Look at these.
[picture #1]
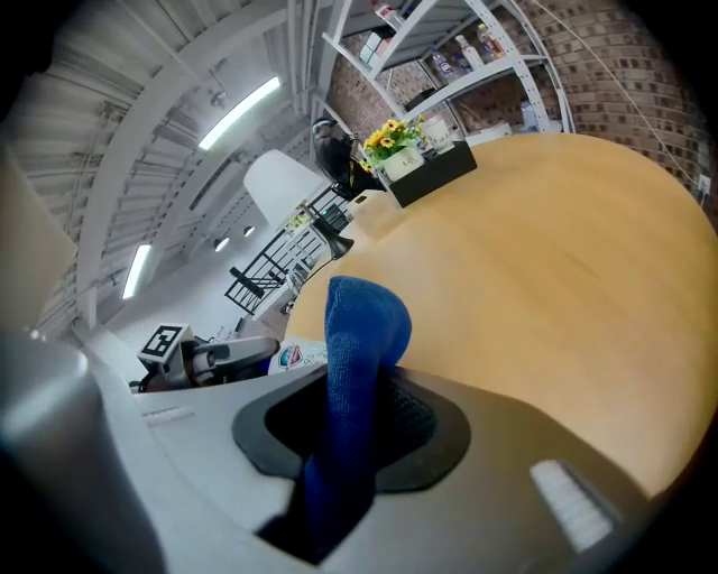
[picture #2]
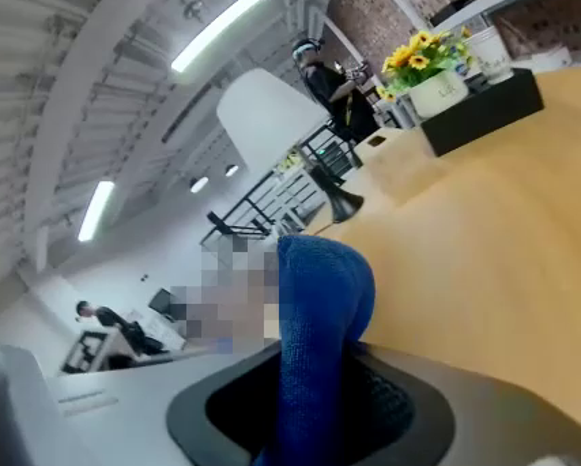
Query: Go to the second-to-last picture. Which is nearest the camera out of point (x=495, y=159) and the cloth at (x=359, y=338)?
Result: cloth at (x=359, y=338)
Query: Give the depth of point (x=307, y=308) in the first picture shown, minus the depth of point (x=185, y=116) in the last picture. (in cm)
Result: -283
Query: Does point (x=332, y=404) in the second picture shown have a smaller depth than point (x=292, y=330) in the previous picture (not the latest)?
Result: Yes
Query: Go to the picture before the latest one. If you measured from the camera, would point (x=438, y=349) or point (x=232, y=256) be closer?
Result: point (x=438, y=349)
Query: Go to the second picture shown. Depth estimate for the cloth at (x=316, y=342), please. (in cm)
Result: 7
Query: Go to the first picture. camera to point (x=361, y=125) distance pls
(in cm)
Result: 208
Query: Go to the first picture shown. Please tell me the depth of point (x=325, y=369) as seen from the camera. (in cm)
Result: 7
